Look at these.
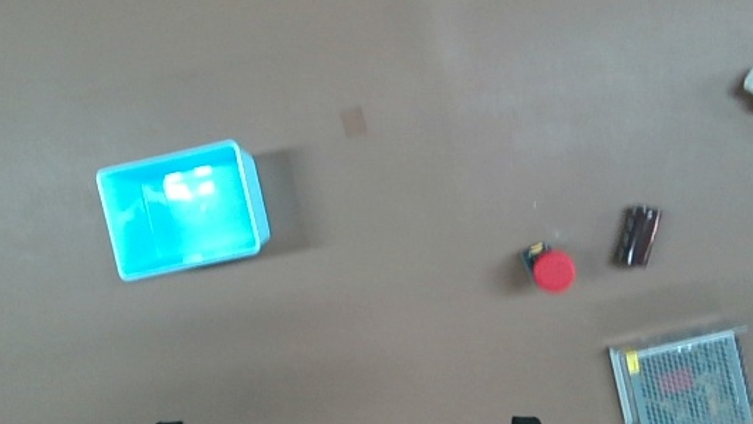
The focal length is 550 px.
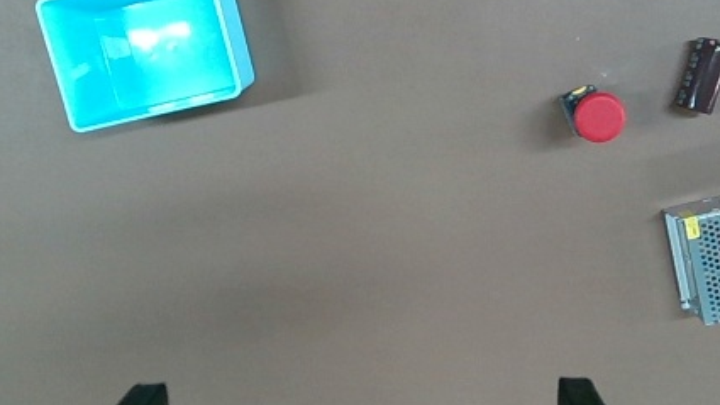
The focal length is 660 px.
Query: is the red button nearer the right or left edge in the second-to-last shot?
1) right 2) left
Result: 1
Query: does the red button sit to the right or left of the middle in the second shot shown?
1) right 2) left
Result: 1
